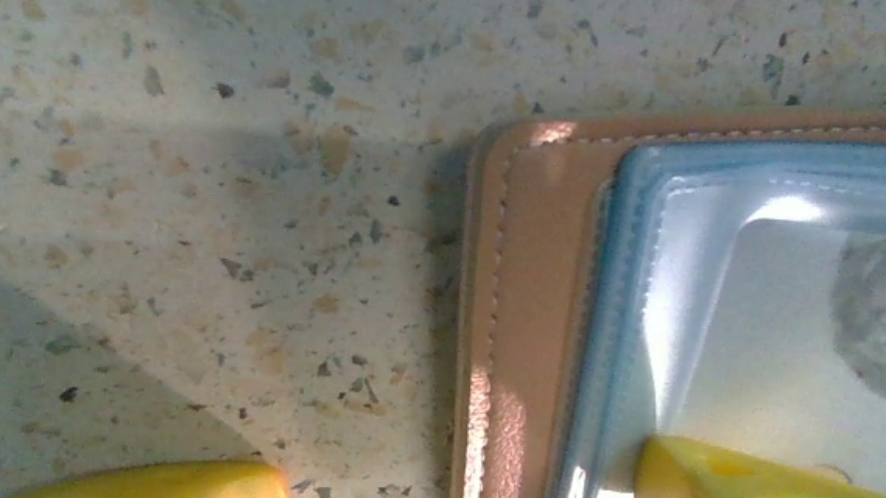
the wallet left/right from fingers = 1.0 centimeters right
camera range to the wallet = 6.9 centimeters
